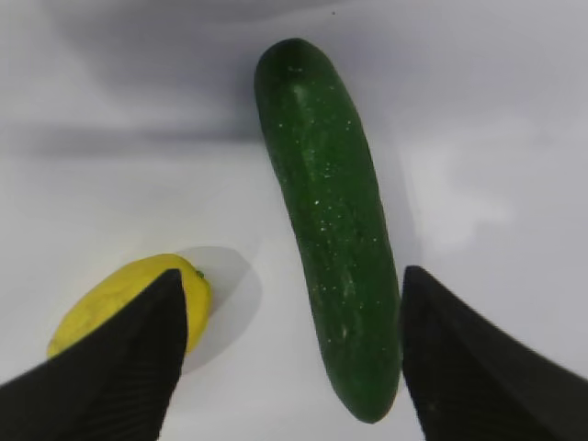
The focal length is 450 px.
[request] Let me know whether the cucumber exceeds 1.7 centimetres in width. Yes or no?
[reply] Yes
[request] The cucumber — how long is it, in cm? Just the number.
[reply] 16.7
